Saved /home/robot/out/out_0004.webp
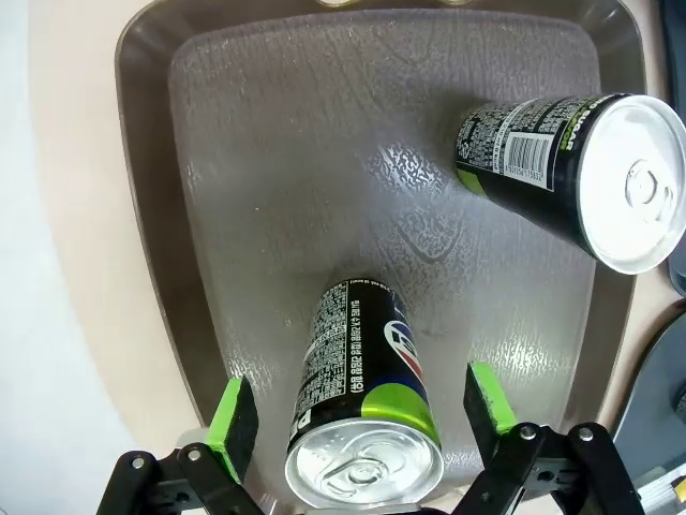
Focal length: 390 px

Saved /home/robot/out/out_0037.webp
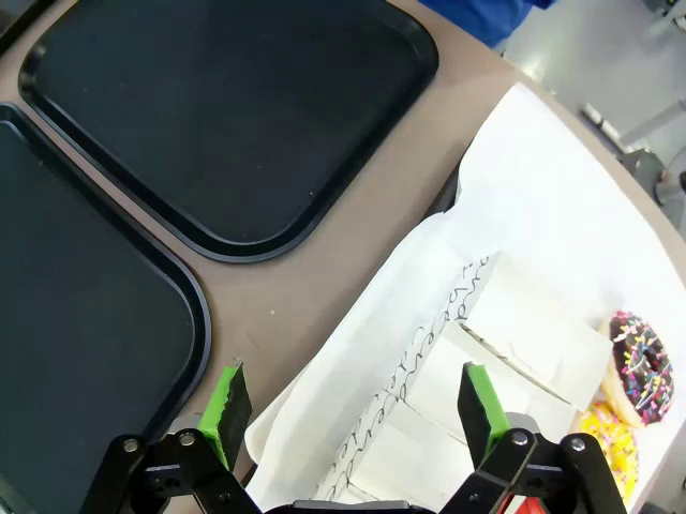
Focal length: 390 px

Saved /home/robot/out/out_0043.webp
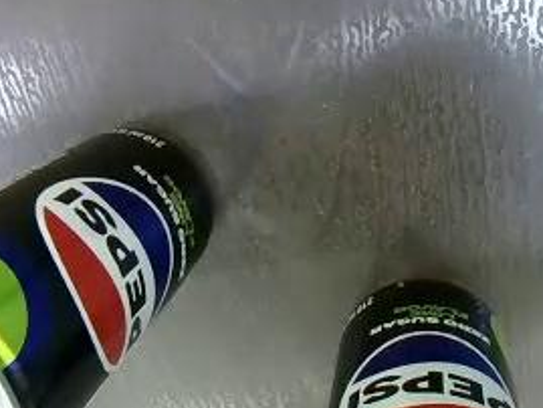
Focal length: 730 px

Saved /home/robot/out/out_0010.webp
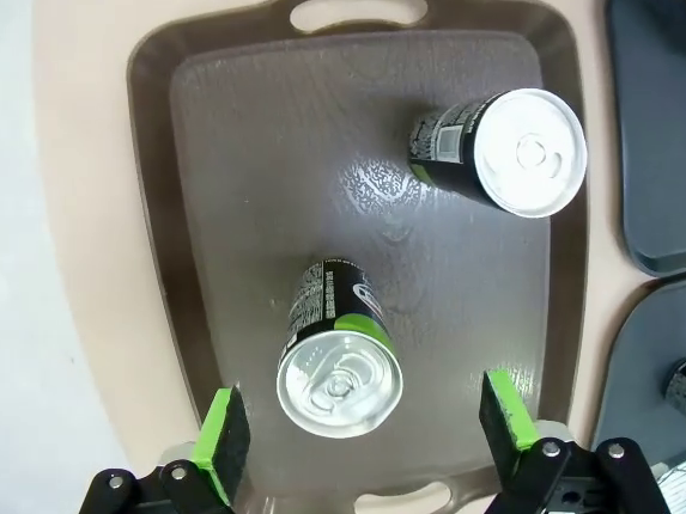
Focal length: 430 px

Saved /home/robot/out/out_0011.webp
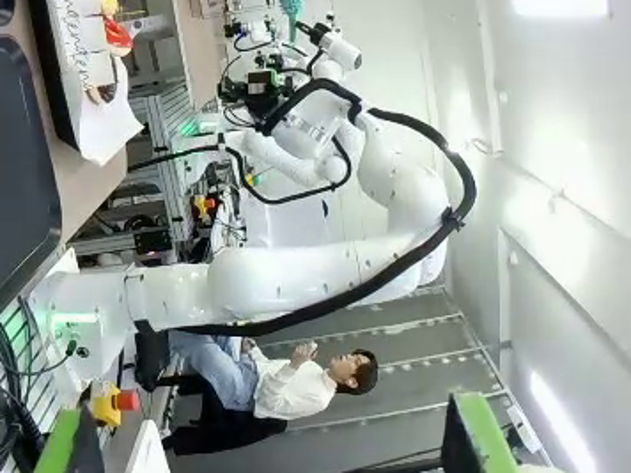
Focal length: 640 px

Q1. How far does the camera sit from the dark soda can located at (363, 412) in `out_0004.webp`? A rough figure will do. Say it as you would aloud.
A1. five inches

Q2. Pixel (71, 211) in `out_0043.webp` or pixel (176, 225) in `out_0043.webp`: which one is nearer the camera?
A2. pixel (71, 211) in `out_0043.webp`

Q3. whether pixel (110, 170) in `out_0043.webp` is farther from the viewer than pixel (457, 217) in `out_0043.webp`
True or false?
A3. false

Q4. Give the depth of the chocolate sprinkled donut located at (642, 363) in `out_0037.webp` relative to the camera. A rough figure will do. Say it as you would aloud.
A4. nine inches

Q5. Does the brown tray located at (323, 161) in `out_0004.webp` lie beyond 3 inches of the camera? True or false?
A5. true

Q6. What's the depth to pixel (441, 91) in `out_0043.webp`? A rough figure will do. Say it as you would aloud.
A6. eight inches

